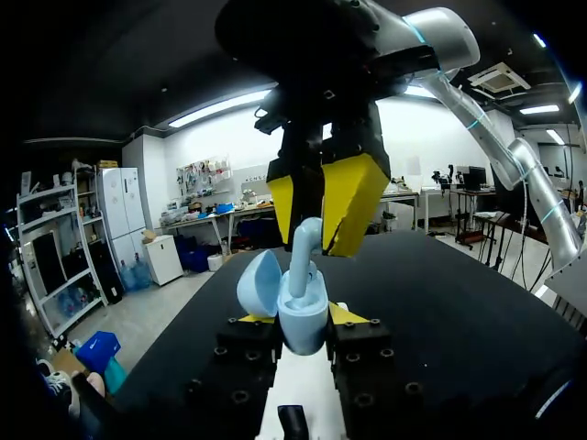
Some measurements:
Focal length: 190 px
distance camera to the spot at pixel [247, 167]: 2.93m
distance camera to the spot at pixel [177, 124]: 2.39m
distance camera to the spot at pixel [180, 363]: 0.19m
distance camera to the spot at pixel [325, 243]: 0.07m
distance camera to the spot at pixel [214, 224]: 2.56m
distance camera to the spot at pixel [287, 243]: 0.09m
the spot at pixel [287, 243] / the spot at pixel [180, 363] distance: 0.28m
